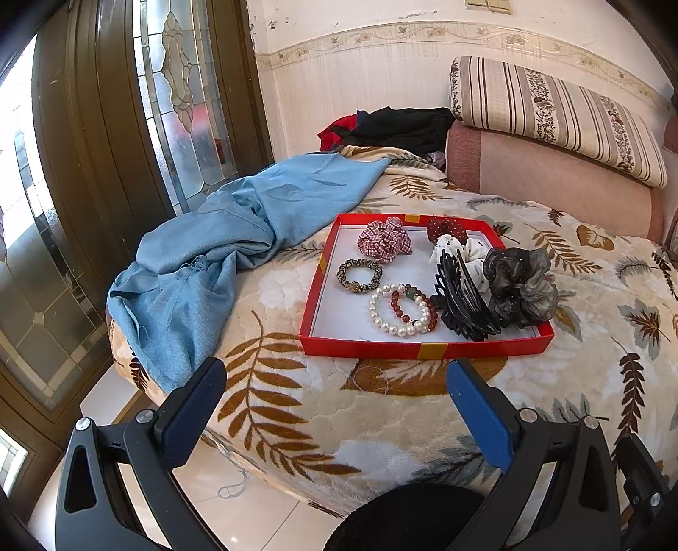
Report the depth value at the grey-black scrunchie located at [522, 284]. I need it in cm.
about 20.7 cm
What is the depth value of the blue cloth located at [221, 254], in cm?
about 34.2 cm
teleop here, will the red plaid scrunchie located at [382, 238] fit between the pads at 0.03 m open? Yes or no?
no
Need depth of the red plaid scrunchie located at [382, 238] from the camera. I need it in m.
about 0.338 m
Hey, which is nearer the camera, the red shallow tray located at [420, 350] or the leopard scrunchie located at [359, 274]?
the red shallow tray
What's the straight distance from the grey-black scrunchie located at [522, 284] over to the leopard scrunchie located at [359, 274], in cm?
about 19.6 cm
